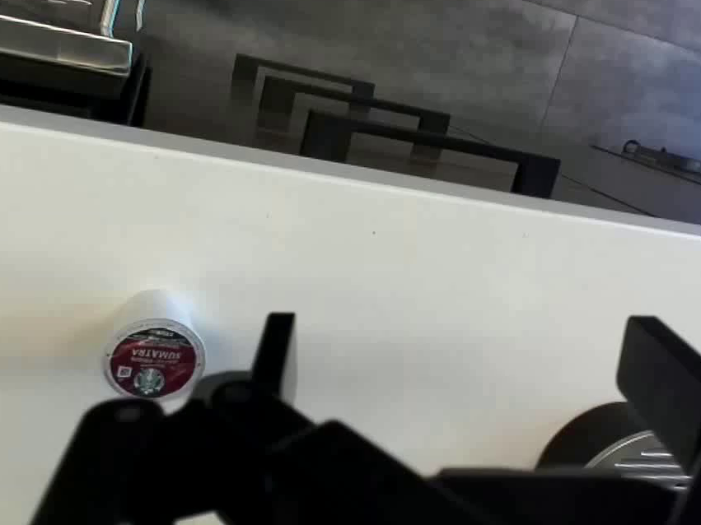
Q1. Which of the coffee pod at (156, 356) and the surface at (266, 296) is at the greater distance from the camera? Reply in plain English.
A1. The surface at (266, 296) lies farther out.

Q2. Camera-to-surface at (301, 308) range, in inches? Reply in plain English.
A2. About 14.3 in from the camera.

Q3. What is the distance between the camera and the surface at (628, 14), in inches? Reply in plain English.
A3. Depth: 48.1 in.

